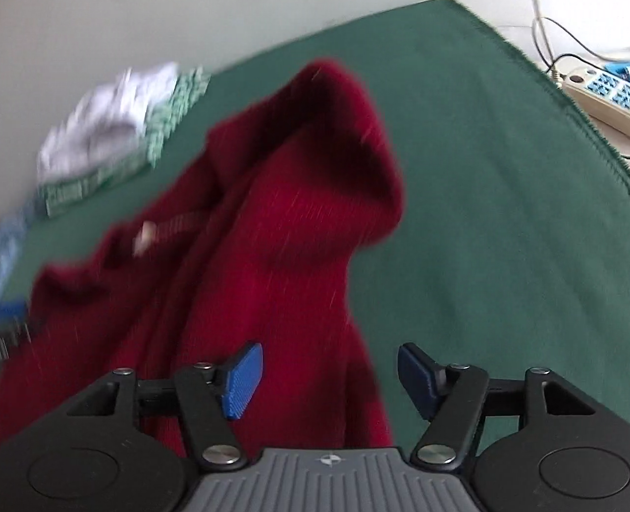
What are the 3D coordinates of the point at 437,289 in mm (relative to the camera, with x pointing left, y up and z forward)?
(-63, -17, 179)

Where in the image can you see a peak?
[339,102]

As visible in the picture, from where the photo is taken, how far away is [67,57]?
1.632ft

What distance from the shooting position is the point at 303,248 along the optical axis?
0.181m

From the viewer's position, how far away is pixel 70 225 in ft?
1.426

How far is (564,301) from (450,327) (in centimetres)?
5.9

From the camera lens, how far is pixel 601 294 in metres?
0.135

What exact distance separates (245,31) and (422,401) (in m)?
0.585

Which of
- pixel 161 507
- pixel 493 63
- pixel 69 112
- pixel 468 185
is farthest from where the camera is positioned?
pixel 69 112

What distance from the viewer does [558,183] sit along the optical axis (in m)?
0.184

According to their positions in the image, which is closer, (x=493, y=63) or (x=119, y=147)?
(x=493, y=63)

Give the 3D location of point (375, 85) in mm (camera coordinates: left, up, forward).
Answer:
(-57, 167, 325)

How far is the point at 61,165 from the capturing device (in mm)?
422

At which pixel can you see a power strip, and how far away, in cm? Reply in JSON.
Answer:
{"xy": [619, 102], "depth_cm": 30.7}

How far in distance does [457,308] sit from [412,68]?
264 millimetres

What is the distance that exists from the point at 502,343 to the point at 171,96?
494 mm

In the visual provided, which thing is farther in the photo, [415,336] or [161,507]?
[415,336]

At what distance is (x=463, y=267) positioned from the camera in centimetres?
18.1

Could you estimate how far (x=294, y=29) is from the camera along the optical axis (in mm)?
495
